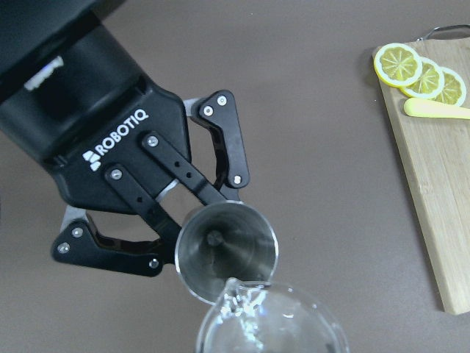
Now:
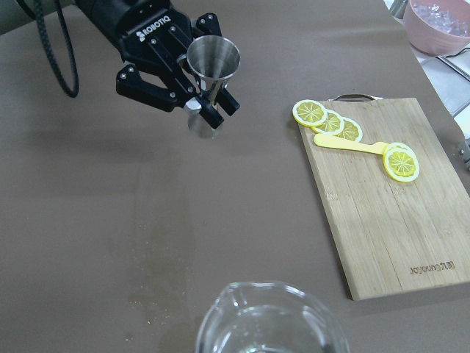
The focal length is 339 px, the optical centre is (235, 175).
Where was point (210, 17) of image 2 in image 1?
moved
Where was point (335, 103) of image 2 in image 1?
[430, 44]
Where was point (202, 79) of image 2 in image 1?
moved
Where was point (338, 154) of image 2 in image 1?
[434, 125]
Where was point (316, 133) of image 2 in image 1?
[408, 97]
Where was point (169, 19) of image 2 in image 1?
moved
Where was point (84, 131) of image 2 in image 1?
hidden
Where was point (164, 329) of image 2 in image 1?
out of view
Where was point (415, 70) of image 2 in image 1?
out of view
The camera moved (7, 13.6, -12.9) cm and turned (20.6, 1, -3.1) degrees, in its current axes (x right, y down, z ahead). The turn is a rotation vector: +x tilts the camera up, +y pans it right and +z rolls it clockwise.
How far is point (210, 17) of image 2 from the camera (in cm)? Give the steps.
Match in image 1: it moved, so can't triangulate
Depth by eye: about 33.0 cm
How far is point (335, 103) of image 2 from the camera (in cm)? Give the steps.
Match in image 1: (430, 44)
Lens distortion: small
With the camera's turn undone = (430, 44) rotated by (-20.6, -1, 3.1) degrees = (414, 182)
Disparity in x = 414 - 335 = 79 px
Pixels from centre = 414 - 235 = 179 px
Depth = (focal length * move right - pixels from centre * move ahead) / disparity = (339 * 7 - 179 * (-12.9)) / 79 = (2373 - (-2309.1)) / 79 = 4682.1 / 79 = 59.3 cm
